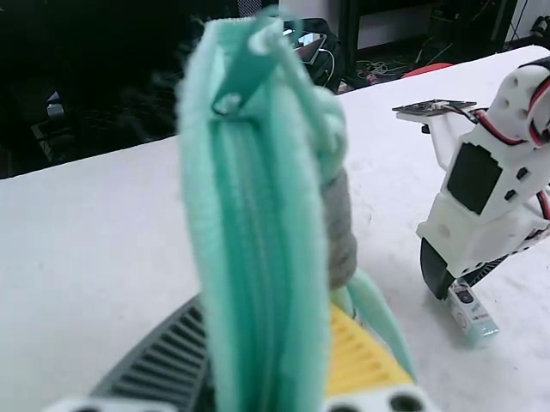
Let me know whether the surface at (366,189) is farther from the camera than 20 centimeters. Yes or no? Yes
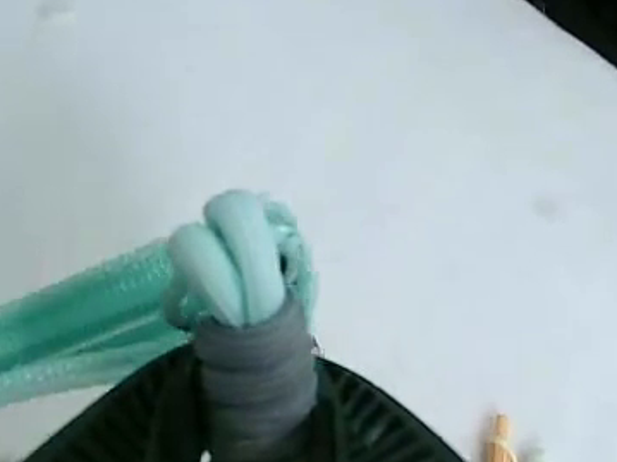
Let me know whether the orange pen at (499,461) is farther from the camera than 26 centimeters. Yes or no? Yes
